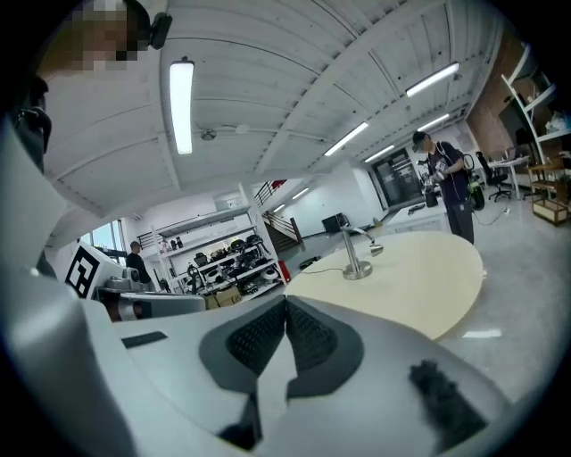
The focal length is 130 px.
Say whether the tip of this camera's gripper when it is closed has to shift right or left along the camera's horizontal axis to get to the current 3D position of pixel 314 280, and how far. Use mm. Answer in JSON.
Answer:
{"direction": "right", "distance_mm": 162}

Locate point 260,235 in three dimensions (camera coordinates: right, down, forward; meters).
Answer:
(-0.662, 0.140, 3.071)

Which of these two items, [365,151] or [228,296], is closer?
[228,296]

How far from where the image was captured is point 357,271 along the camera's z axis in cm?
59.1

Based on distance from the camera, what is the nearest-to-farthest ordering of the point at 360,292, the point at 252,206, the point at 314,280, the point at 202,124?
the point at 360,292
the point at 314,280
the point at 202,124
the point at 252,206

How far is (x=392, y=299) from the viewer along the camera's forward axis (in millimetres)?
346

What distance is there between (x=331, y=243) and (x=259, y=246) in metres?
3.227

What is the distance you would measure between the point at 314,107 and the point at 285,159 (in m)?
1.697

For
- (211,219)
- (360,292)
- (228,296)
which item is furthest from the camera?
(211,219)

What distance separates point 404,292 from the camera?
34.2cm

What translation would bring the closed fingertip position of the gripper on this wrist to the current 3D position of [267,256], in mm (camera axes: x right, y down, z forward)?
(-461, 551, 2780)

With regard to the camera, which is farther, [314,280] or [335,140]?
[335,140]

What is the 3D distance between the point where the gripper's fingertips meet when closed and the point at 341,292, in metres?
0.539

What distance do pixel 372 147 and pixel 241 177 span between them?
16.503ft

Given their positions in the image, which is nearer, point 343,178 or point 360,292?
point 360,292

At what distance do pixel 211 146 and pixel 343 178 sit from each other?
179.55 inches

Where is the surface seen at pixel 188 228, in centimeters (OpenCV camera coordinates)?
(-206.1, -2.4, 239.5)

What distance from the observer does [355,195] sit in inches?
185.05

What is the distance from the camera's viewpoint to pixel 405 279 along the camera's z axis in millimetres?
396

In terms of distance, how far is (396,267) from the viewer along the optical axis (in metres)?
0.507

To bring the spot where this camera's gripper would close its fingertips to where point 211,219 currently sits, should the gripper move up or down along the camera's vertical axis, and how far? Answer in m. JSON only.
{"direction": "up", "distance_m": 0.260}

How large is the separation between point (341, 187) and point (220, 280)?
506.3 cm

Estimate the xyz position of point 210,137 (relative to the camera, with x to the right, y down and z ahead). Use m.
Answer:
(-0.994, -1.170, 1.359)

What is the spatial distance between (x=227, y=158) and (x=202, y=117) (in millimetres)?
1162

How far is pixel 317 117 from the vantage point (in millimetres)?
2170

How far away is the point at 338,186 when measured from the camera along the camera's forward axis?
199.14 inches

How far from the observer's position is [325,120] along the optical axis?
2307mm
